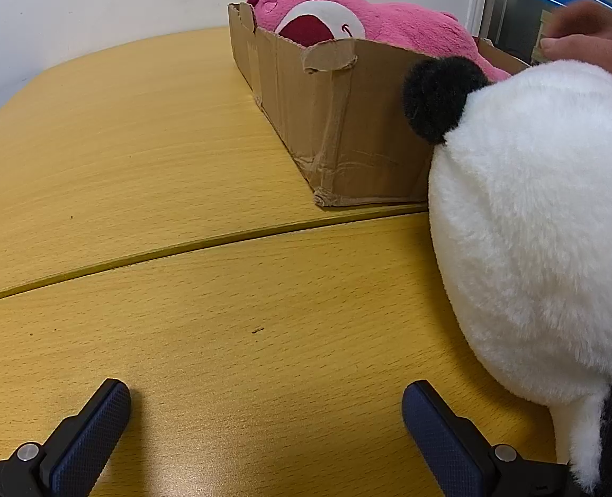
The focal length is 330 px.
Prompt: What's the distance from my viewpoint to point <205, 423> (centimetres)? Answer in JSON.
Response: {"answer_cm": 10.0}

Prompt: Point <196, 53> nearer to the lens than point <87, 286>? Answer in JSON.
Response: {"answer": false}

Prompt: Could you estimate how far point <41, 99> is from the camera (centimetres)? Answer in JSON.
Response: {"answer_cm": 33.5}

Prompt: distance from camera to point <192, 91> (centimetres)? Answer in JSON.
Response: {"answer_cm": 30.6}

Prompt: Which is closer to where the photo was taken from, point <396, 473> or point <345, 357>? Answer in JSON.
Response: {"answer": "point <396, 473>"}

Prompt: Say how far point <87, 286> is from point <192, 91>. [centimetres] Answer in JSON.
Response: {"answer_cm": 25.9}

